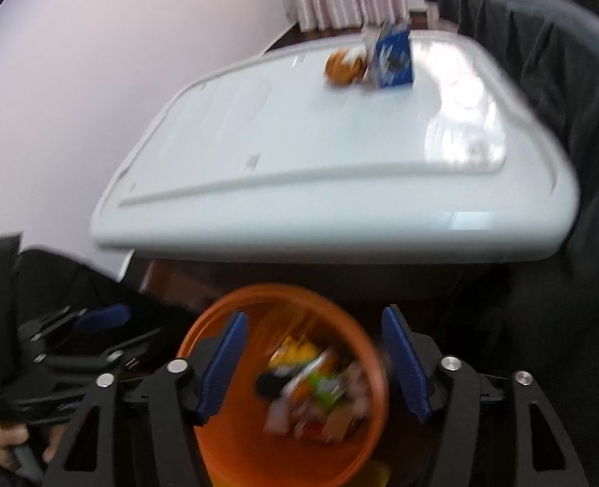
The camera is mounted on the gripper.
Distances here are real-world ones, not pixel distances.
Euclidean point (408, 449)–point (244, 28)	69.4 inches.
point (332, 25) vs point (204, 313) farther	Point (332, 25).
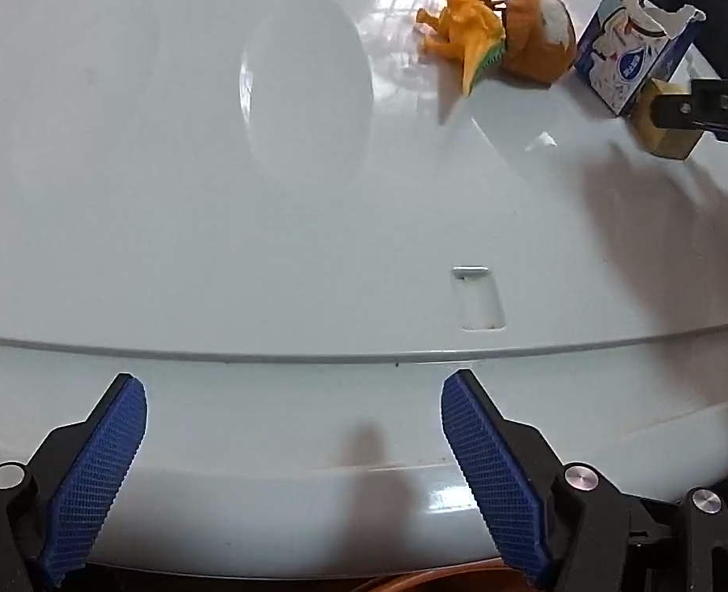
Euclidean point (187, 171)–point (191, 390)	3.7 inches.
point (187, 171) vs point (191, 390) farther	Point (187, 171).
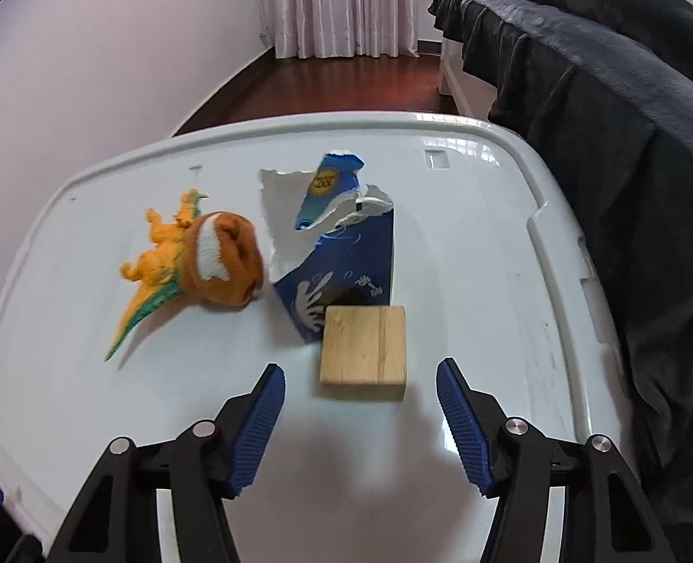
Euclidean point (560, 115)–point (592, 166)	3.0 inches.
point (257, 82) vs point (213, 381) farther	Point (257, 82).
